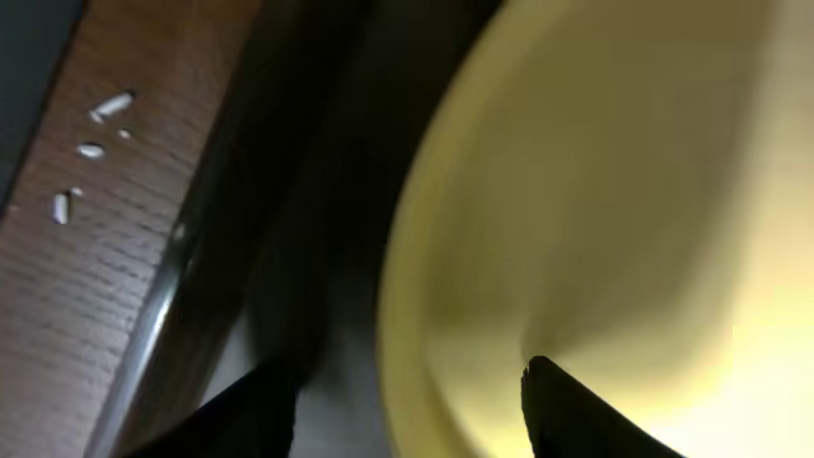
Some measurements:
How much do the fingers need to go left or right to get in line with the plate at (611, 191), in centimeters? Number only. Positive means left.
-4.8
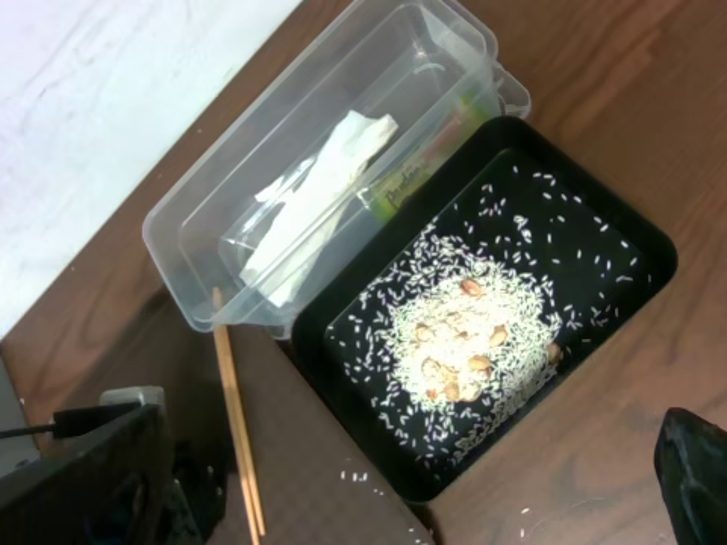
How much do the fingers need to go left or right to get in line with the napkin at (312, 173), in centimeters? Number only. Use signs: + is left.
+9.4
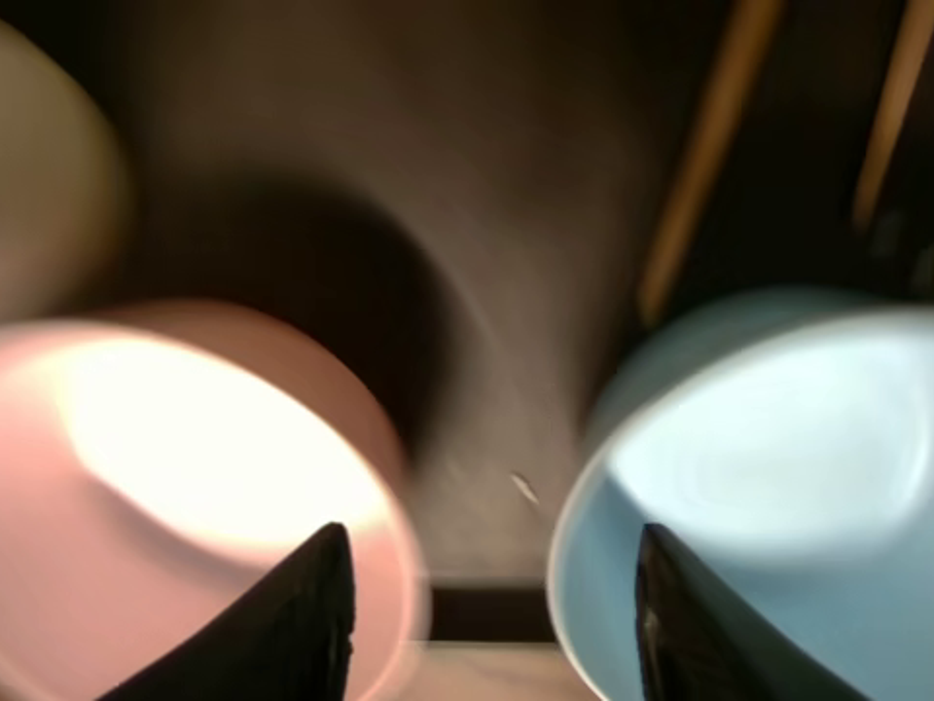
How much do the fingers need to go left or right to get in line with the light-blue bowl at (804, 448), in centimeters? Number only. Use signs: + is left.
-8.4
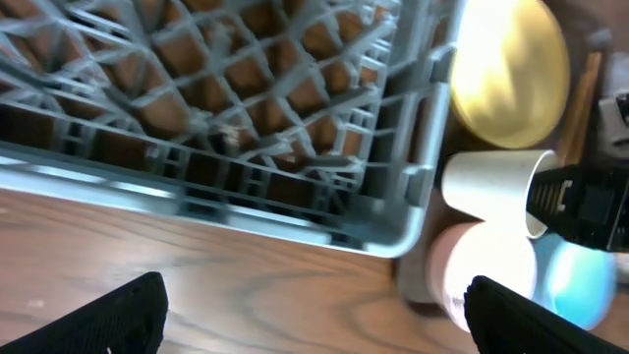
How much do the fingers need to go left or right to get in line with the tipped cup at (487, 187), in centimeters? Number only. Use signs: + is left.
-16.2
